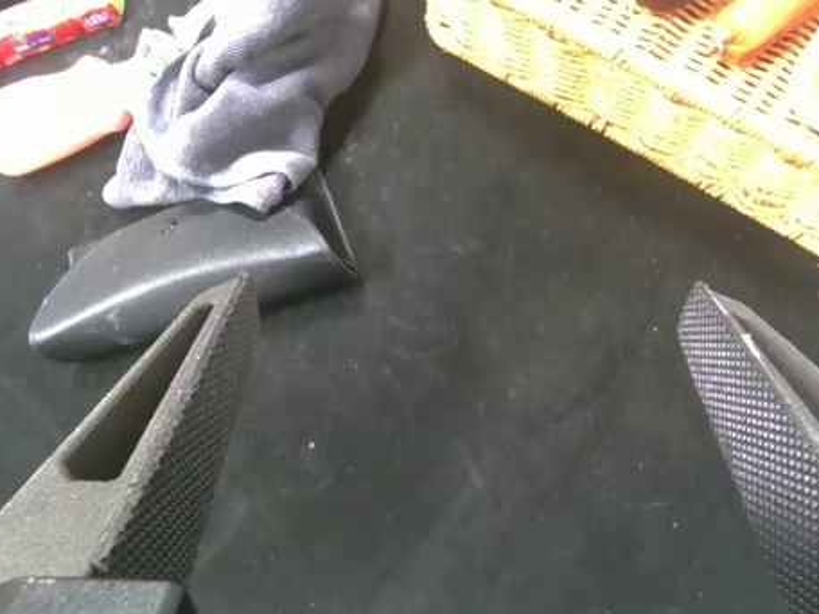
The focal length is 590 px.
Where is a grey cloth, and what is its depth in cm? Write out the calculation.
Position in the image: (220, 146)
Edge pixels: (164, 70), (318, 132)
Size in pixels = √((318 - 164)² + (132 - 70)²) = 166 px
True size ≈ 8.8 cm
Depth = focal length × true size / size in pixels = 590 × 8.8 / 166 = 31.3 cm
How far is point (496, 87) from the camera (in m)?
0.330
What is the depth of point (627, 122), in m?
0.290
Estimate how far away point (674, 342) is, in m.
0.282
